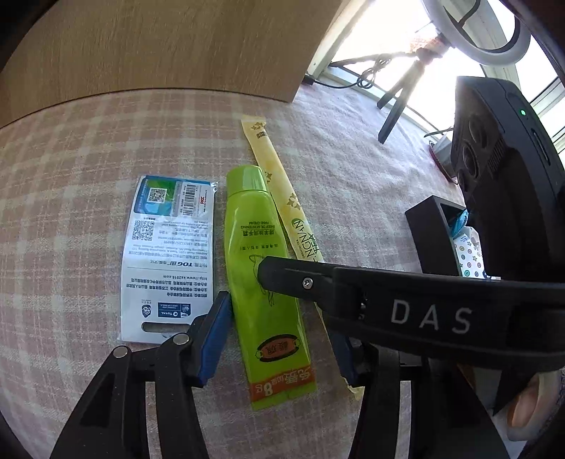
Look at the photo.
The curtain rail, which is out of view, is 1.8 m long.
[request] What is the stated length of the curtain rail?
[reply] The curtain rail is stated to be 1.8 m long.
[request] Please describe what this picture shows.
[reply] A black robotic gripper is positioned over a green container on a checked cloth, with a white printed packet and a slim yellow packet lying beside it.
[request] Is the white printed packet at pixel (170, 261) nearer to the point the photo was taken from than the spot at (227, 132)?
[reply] yep
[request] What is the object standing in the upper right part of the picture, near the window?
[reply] A small black tripod
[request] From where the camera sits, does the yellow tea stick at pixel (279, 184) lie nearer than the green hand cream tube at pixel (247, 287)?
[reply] nope
